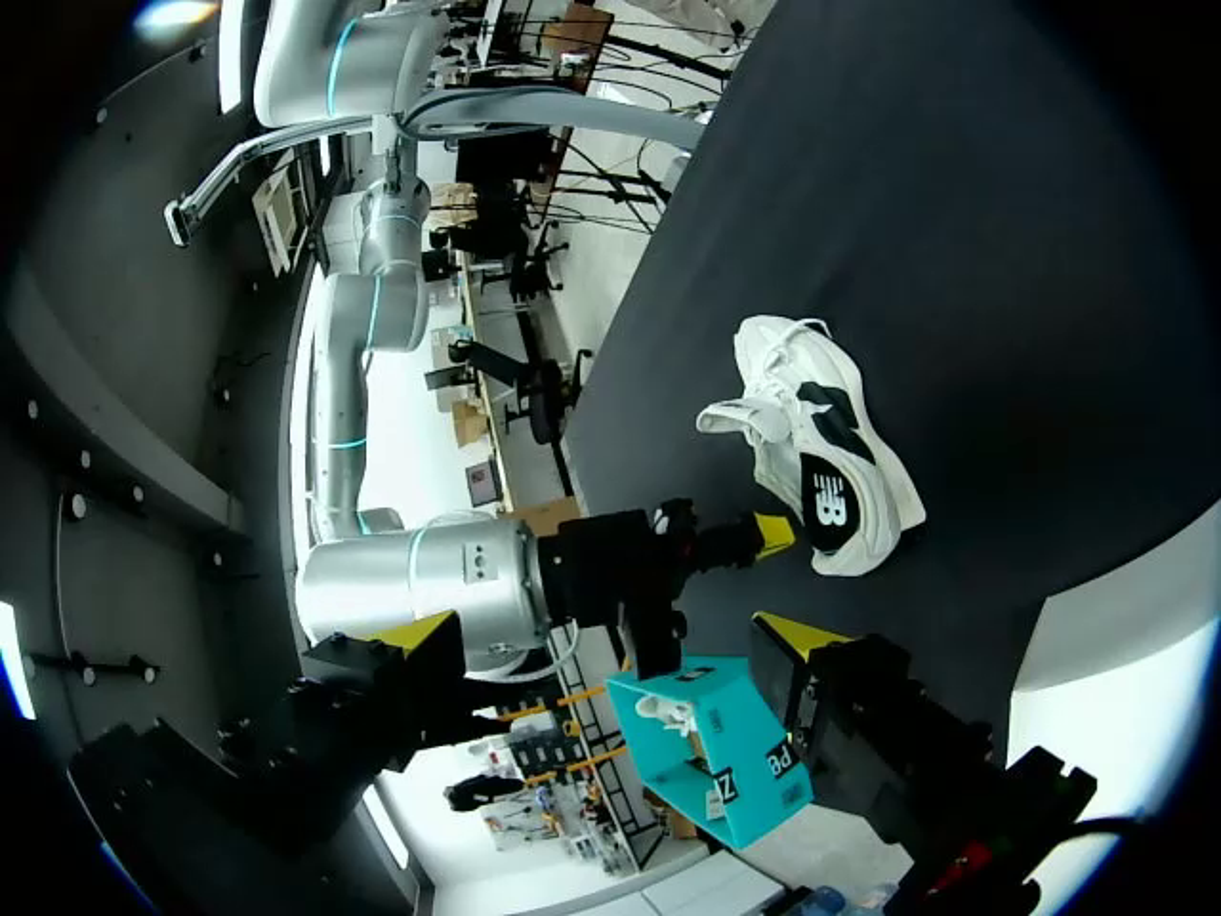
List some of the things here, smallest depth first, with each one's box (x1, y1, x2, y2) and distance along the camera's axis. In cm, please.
- white sneaker: [696, 317, 925, 576], 33.1 cm
- black office chair: [448, 340, 593, 445], 256.5 cm
- cardboard box: [504, 498, 582, 536], 261.6 cm
- black office chair: [481, 221, 570, 303], 326.2 cm
- cardboard box: [452, 401, 488, 447], 327.1 cm
- black monitor: [424, 364, 473, 391], 336.5 cm

